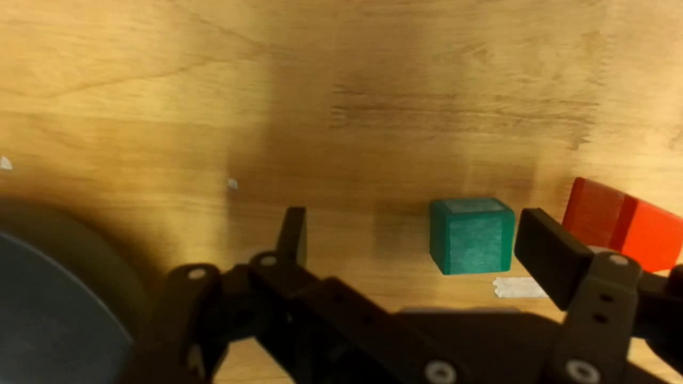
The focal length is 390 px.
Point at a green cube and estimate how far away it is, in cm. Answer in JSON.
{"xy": [475, 237], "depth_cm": 18.4}
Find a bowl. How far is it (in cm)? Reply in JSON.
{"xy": [54, 320], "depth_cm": 20.5}
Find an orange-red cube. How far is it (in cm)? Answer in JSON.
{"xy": [653, 230], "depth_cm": 17.5}
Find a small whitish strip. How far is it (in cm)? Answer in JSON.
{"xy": [517, 287], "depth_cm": 22.4}
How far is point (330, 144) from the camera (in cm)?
19.3
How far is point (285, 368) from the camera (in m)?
0.11
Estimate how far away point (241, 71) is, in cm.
18.1
